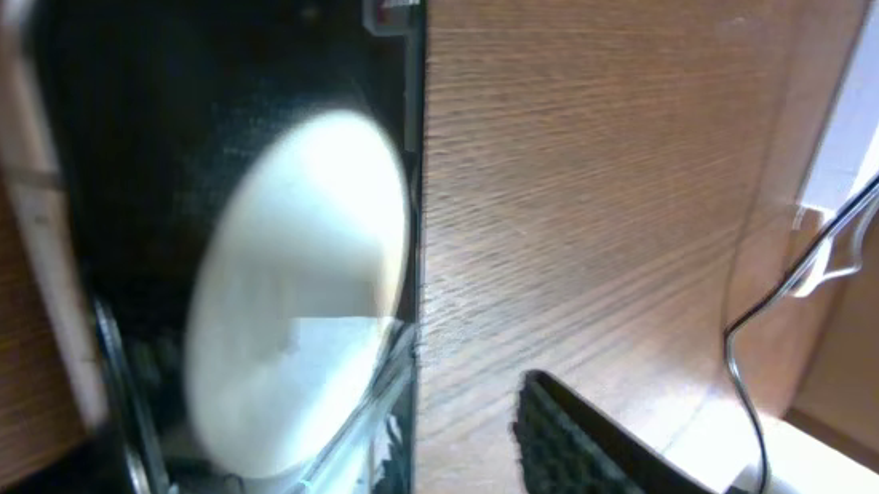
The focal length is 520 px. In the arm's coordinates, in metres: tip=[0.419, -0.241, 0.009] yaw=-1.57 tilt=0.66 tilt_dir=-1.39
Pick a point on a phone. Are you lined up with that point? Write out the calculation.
Phone: pixel (165, 50)
Where the gripper would land if lowered straight down: (351, 375)
Gap right in the picture ≈ -0.027 m
Gap up in the picture ≈ 0.060 m
Picture right, in the arm's axes = (cos(yaw), sin(yaw)) = (cos(-1.57), sin(-1.57)) = (0.001, -1.000)
Picture up, in the arm's axes = (-sin(yaw), cos(yaw)) = (1.000, 0.001)
Move = gap right * picture right + gap up * picture up = -0.027 * (0.001, -1.000) + 0.060 * (1.000, 0.001) = (0.060, 0.027) m
New position = tip + move = (0.419, -0.241) + (0.060, 0.027) = (0.479, -0.214) m
Distance to move = sqrt(0.060^2 + 0.027^2) = 0.066 m
Lined up (within 0.02 m)? 0.066 >= 0.02, so no
